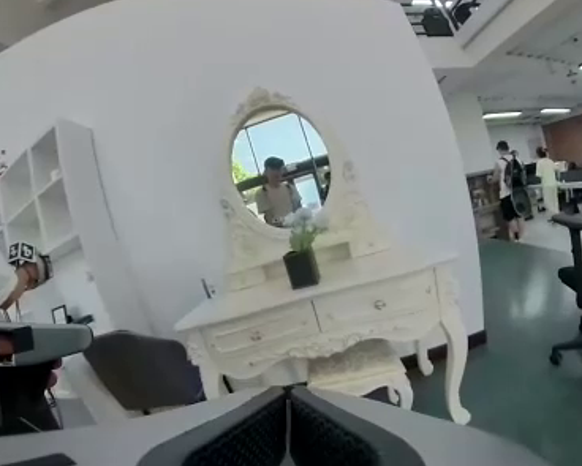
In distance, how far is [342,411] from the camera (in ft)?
0.248

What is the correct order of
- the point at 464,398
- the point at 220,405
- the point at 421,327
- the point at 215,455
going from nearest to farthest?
the point at 215,455, the point at 220,405, the point at 421,327, the point at 464,398

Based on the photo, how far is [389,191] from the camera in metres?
1.065

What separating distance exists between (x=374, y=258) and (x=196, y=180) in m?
0.873

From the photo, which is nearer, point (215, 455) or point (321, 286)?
point (215, 455)

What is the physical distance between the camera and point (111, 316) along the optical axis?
0.986 meters

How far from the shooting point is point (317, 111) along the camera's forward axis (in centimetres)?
104.2

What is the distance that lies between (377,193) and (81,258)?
1.635 m

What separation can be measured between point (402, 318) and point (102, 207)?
4.960ft

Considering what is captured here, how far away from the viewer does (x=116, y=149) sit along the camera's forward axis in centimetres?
114.7

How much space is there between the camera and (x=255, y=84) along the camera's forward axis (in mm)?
1062

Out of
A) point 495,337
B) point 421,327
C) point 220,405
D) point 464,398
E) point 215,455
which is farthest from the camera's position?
point 495,337

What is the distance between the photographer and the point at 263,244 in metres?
1.091

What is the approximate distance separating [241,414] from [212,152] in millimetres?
1176

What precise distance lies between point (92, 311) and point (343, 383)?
4.808 ft

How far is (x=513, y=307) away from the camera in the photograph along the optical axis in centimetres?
129.6

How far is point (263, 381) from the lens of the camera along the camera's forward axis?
118.8 cm

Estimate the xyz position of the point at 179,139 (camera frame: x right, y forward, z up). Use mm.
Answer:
(-543, 1111, 468)

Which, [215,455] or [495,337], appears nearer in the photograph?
[215,455]

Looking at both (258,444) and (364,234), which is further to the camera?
(364,234)

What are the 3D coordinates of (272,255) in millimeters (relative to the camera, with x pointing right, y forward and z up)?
(-79, 1038, -95)

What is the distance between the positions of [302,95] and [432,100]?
63.8 cm

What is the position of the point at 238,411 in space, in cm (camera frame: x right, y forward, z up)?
(-2.1, 7.7, -6.8)
